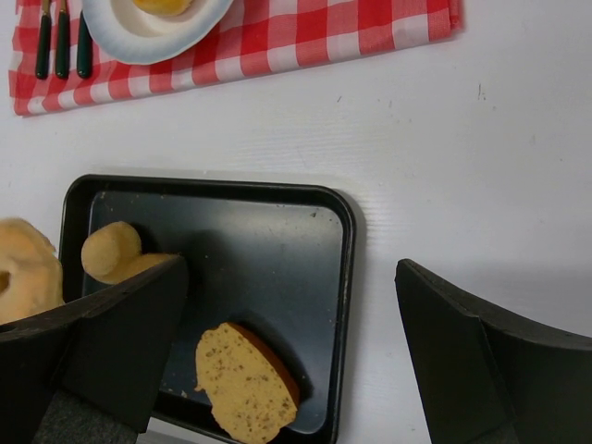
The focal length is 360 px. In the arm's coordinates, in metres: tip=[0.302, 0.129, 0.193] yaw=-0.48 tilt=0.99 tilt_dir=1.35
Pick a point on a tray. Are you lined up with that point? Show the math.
Tray: at (265, 249)
Spot straight below the gripper: (375, 255)
Gap right in the image ≈ -0.103 m
Gap up in the image ≈ 0.005 m
Image right, in the arm's axes = (cos(yaw), sin(yaw)) = (cos(-0.48), sin(-0.48)) = (0.887, -0.462)
Image up, in the arm's axes = (-sin(yaw), cos(yaw)) = (0.462, 0.887)
Move = gap right × image right + gap up × image up = -0.103 × (0.887, -0.462) + 0.005 × (0.462, 0.887) = (-0.089, 0.052) m
Goal = tip + move = (0.302, 0.129) + (-0.089, 0.052) = (0.213, 0.181) m
Distance to move = √((-0.089)² + 0.052²) = 0.103 m
Lined up (within 0.02 m)? 0.103 ≥ 0.02, so no
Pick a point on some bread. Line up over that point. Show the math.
Bread: at (252, 390)
Spot straight below the gripper: (375, 255)
Gap right in the image ≈ -0.105 m
Gap up in the image ≈ -0.120 m
Image right, in the arm's axes = (cos(yaw), sin(yaw)) = (cos(-0.48), sin(-0.48)) = (0.887, -0.462)
Image up, in the arm's axes = (-sin(yaw), cos(yaw)) = (0.462, 0.887)
Move = gap right × image right + gap up × image up = -0.105 × (0.887, -0.462) + (-0.120) × (0.462, 0.887) = (-0.149, -0.058) m
Goal = tip + move = (0.302, 0.129) + (-0.149, -0.058) = (0.153, 0.071) m
Distance to move = √((-0.149)² + (-0.058)²) = 0.160 m
Lined up already (within 0.02 m)? 0.160 ≥ 0.02, so no
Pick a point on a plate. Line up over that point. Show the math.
Plate: at (136, 37)
Spot straight below the gripper: (375, 255)
Gap right in the image ≈ -0.231 m
Gap up in the image ≈ 0.220 m
Image right, in the arm's axes = (cos(yaw), sin(yaw)) = (cos(-0.48), sin(-0.48)) = (0.887, -0.462)
Image up, in the arm's axes = (-sin(yaw), cos(yaw)) = (0.462, 0.887)
Move = gap right × image right + gap up × image up = -0.231 × (0.887, -0.462) + 0.220 × (0.462, 0.887) = (-0.103, 0.302) m
Goal = tip + move = (0.302, 0.129) + (-0.103, 0.302) = (0.199, 0.431) m
Distance to move = √((-0.103)² + 0.302²) = 0.319 m
Lined up already (within 0.02 m)? 0.319 ≥ 0.02, so no
